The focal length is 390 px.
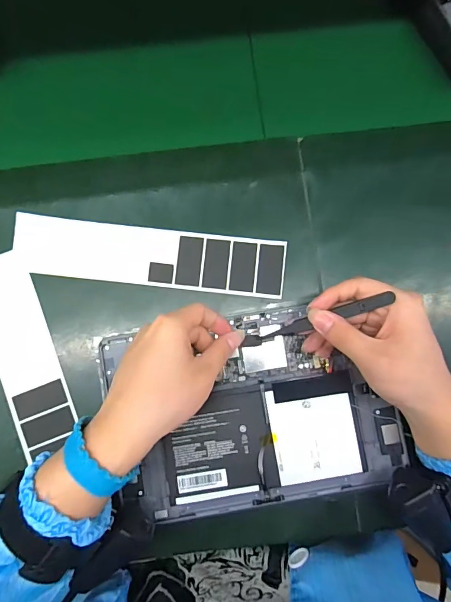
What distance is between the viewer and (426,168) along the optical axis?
15.71 inches

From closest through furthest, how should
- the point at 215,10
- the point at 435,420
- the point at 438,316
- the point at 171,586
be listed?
1. the point at 435,420
2. the point at 171,586
3. the point at 438,316
4. the point at 215,10

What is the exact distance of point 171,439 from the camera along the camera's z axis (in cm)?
34.9

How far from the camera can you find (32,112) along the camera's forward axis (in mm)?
445

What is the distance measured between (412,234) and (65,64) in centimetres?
41.9

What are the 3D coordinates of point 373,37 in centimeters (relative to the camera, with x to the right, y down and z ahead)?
(16.5, -29.5, 43.9)

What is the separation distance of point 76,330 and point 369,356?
10.64 inches

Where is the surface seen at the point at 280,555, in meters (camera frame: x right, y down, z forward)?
(0.051, 0.234, 0.361)

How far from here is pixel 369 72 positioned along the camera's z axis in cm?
43.9

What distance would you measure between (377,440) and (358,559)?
0.095 m

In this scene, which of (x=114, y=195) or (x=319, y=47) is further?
(x=319, y=47)

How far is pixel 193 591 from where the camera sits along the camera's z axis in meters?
0.332

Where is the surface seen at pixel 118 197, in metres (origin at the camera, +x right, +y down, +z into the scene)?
(-0.109, -0.105, 0.399)

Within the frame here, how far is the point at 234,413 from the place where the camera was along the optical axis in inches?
13.86

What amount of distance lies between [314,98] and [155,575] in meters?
0.510

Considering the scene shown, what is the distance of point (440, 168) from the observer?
0.398m

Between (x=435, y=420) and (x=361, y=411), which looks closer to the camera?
(x=435, y=420)

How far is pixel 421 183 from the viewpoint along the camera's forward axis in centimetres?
39.9

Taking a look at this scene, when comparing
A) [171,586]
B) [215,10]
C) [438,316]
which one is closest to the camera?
[171,586]

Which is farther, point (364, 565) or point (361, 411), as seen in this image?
point (361, 411)

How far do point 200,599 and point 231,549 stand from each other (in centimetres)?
6.3

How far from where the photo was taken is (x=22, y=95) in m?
0.438

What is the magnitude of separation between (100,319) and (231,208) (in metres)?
0.170
